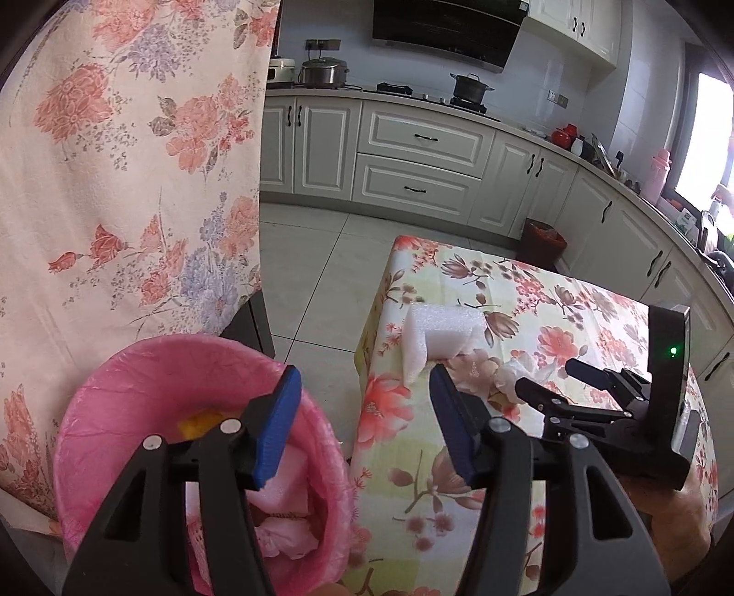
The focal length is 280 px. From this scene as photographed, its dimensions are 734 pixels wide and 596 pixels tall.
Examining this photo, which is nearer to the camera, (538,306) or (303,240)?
(538,306)

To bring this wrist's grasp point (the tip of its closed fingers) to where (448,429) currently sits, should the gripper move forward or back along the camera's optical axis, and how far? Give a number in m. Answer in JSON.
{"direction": "back", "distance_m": 0.037}

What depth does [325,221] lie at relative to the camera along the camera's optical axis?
1.646 meters

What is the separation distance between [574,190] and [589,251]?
436 mm

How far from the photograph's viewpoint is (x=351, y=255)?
144.1 centimetres

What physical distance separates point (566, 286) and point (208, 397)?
1.914 feet

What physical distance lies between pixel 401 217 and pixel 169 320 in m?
1.563

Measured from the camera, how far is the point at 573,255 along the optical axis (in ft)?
4.208

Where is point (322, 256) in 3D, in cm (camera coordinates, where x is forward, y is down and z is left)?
(140.0, -22.6, 21.3)

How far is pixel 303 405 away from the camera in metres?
0.170

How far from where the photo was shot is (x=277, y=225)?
1.580 meters

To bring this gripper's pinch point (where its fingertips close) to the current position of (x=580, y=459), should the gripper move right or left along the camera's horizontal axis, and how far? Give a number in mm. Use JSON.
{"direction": "right", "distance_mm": 62}

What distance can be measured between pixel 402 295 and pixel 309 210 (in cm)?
155.1

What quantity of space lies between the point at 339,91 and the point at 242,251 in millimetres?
1239

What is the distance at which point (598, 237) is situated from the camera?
1.051 m

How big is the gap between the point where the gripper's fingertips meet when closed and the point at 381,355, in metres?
0.168

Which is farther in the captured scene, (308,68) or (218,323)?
(308,68)

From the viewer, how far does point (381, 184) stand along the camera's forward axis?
156.4 cm

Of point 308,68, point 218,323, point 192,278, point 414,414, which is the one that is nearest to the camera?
point 414,414

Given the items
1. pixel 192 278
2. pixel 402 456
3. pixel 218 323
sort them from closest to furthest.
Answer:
pixel 402 456
pixel 192 278
pixel 218 323

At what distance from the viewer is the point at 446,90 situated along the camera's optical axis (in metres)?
1.472

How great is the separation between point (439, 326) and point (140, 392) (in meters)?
0.295

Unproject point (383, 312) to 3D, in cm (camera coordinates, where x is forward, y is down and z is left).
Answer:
(34.4, 1.3, -2.2)

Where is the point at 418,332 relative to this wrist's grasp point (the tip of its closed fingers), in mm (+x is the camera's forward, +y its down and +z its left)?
(127, -7, -49)

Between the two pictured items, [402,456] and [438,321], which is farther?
[438,321]

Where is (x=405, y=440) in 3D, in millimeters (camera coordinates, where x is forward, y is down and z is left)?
(231, 124, -36)

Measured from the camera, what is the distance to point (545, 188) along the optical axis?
4.444 ft
